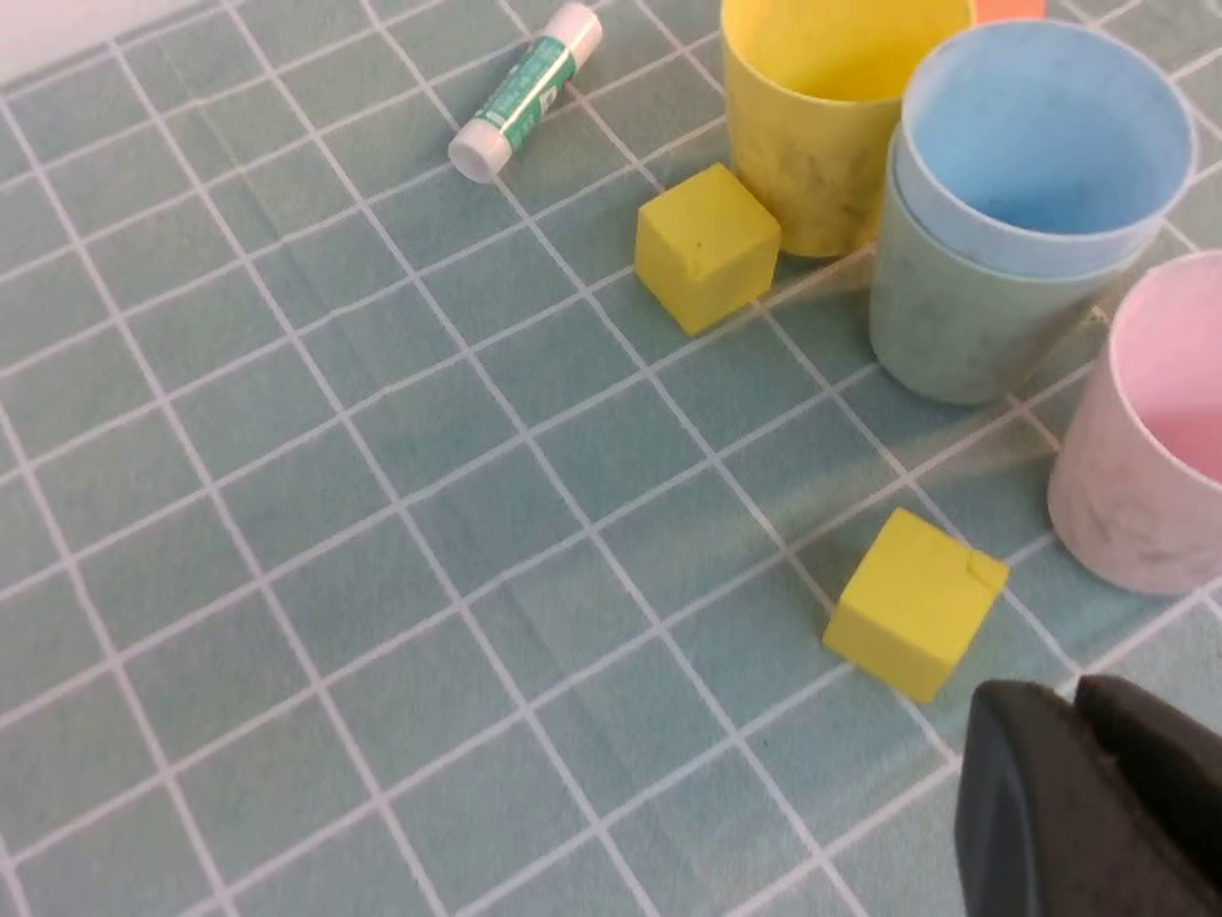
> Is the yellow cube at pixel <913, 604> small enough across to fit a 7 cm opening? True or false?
True
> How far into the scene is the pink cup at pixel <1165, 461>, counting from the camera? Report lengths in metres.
0.288 m
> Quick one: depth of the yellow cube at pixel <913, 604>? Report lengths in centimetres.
31.7 cm
